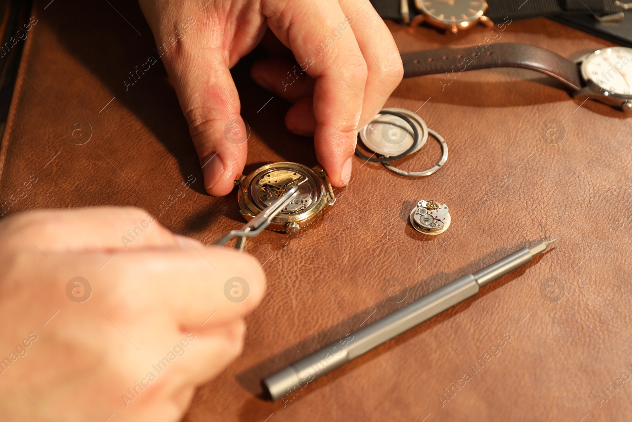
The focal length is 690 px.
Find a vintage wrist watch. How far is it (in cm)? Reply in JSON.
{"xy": [277, 185], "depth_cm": 28.1}
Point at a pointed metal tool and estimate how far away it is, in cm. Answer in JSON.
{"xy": [394, 323], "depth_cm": 24.1}
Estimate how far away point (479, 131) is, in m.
0.308
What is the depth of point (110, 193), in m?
0.280
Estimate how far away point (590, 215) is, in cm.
28.0
